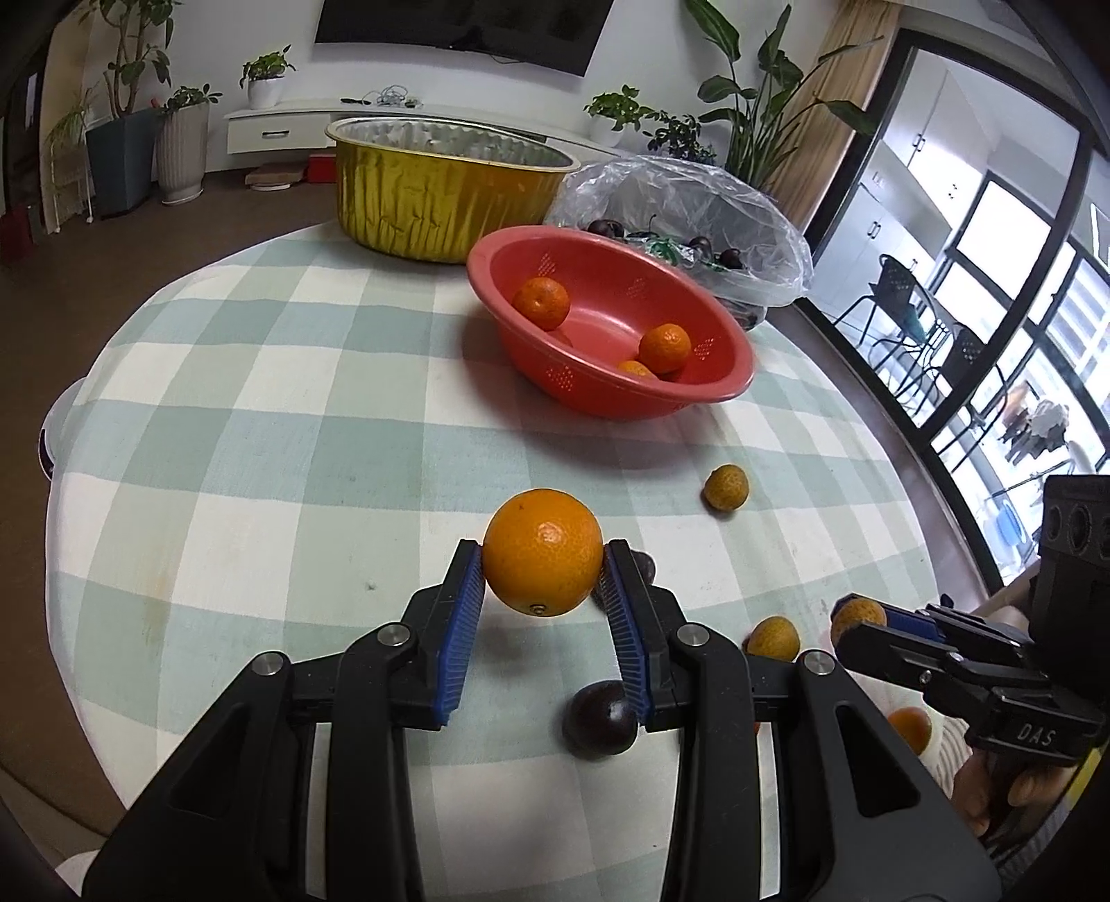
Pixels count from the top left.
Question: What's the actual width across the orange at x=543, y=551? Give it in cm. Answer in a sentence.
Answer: The orange at x=543, y=551 is approximately 3.4 centimeters in width.

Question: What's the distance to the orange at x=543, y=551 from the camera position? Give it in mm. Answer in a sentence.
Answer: Relative to the camera, the orange at x=543, y=551 sits at a depth of 108 millimeters.

